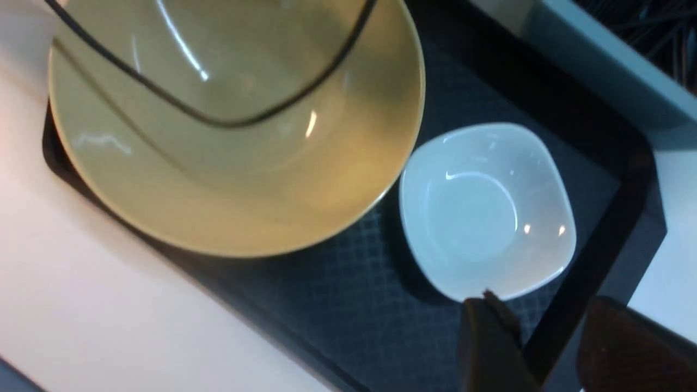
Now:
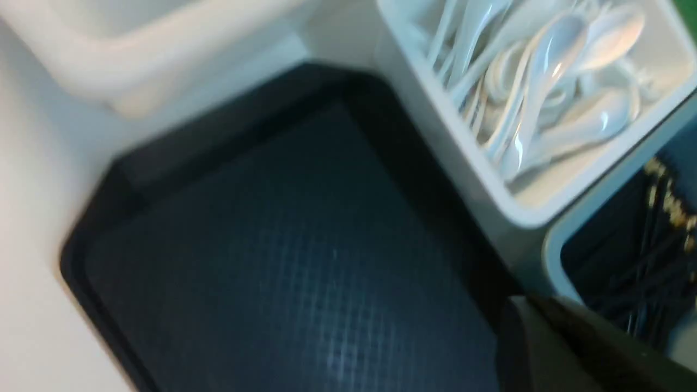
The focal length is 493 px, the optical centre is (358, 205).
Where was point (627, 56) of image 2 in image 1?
out of view
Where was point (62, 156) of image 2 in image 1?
[17, 72]
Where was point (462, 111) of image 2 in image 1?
out of view
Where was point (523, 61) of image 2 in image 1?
out of view
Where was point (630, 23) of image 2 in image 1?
out of view
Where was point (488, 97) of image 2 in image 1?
out of view
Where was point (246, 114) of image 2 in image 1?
out of view
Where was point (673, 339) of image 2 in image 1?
out of view
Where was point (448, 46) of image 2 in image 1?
out of view
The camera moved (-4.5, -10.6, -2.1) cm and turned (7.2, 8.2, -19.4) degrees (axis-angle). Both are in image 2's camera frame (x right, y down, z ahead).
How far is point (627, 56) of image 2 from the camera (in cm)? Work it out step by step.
Same point in image 1: out of view, so can't triangulate
Estimated depth ≈ 48.5 cm
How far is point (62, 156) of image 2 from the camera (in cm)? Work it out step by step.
Same point in image 1: (17, 72)
Lens distortion: small
With the camera's turn undone = (17, 72) rotated by (-7.2, -8.2, 19.4) degrees = (-19, 1)
Parallax in y = 1 − 156 = -155 px
Pixels from centre = 1 − 205 = -204 px
Depth = (focal length × move down − pixels from centre × move ahead) / parallax = (493 × (-10.6) − (-204) × (-2.1)) / (-155) = (-5225.8 − 428.4) / (-155) = -5654.2 / (-155) = 36.5 cm
